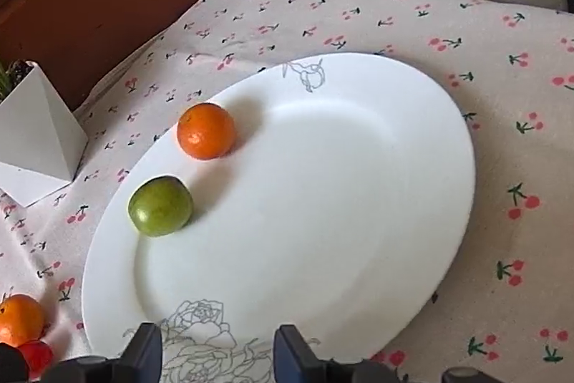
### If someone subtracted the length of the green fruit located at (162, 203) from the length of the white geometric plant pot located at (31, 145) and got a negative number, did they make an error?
Yes

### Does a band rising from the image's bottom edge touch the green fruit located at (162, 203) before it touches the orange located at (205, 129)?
Yes

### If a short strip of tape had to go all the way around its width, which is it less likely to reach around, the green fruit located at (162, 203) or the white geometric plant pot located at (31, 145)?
The white geometric plant pot

